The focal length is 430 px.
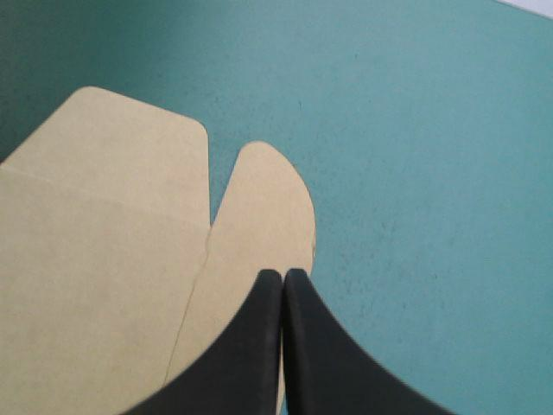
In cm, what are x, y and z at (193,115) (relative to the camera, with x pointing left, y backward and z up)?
(8.0, -41.7, 7.0)

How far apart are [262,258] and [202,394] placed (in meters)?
0.328

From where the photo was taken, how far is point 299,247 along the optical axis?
1.307 feet

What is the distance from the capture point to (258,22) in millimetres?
458

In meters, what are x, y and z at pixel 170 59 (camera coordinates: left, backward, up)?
(0.105, -0.429, 0.128)

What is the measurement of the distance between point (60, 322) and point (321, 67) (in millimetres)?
342

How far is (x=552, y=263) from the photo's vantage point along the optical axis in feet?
1.433

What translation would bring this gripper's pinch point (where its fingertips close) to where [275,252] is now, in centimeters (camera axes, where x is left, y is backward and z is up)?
(0.2, -27.1, -2.8)

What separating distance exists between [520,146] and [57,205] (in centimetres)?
47.0

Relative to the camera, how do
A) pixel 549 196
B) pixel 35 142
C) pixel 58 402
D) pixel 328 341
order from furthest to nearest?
pixel 549 196, pixel 35 142, pixel 58 402, pixel 328 341

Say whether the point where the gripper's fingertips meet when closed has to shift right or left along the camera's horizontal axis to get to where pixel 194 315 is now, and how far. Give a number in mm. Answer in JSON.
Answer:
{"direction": "left", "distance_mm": 71}

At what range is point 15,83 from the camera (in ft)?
1.298

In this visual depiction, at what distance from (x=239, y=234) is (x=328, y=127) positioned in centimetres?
14.4

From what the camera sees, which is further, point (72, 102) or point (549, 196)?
point (549, 196)

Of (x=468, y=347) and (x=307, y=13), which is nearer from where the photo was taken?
(x=468, y=347)

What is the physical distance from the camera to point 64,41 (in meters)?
0.415

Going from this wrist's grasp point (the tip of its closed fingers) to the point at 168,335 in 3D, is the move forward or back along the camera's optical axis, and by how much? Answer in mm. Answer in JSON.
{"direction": "forward", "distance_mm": 236}

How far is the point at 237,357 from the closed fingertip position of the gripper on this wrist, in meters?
0.047

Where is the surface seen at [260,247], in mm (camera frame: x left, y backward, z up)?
(14, -393, -56)

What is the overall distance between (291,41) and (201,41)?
9.5cm

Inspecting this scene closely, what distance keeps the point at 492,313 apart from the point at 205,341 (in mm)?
272

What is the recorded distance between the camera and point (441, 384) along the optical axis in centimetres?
38.5

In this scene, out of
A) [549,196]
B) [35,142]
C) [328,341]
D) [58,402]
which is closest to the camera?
[328,341]

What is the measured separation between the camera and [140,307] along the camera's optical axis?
0.360m

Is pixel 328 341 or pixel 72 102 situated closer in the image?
pixel 328 341

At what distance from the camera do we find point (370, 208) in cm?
42.1

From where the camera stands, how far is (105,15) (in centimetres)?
43.0
